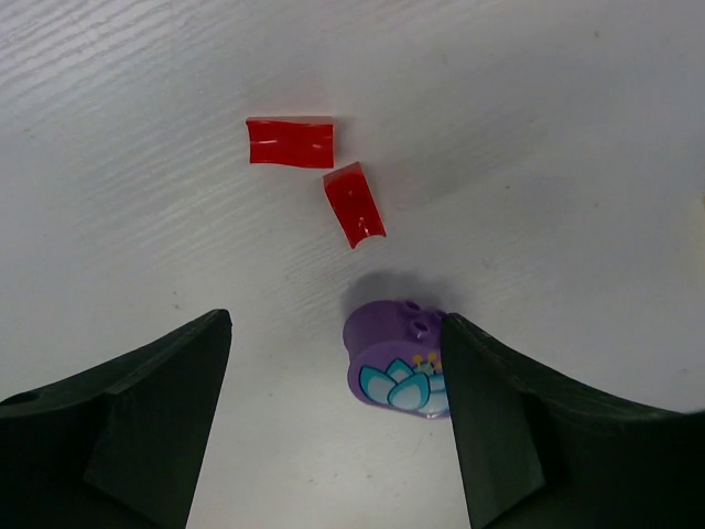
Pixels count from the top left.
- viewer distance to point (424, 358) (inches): 7.2
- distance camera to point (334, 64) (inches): 6.1
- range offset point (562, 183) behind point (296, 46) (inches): 1.3
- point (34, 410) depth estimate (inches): 2.5
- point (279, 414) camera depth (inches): 9.2
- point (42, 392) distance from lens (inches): 3.1
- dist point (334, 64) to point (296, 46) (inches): 0.6
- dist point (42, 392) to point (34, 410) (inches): 0.7
